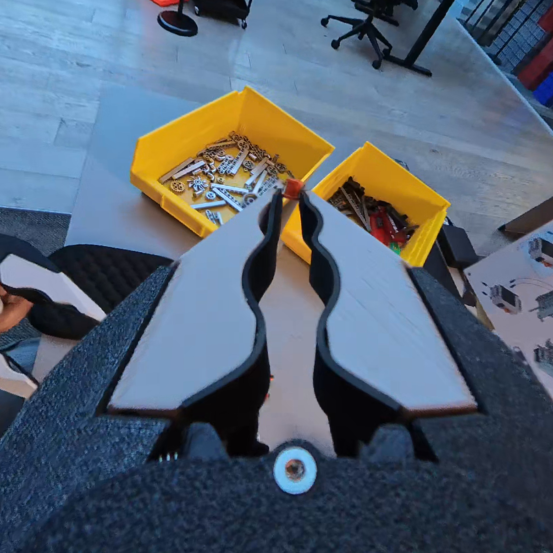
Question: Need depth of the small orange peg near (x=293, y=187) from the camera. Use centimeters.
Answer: 14.0 cm

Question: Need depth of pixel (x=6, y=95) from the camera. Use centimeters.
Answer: 147.5 cm

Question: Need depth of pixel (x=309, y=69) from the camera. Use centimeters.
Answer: 249.9 cm

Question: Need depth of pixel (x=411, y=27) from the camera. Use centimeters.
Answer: 390.6 cm

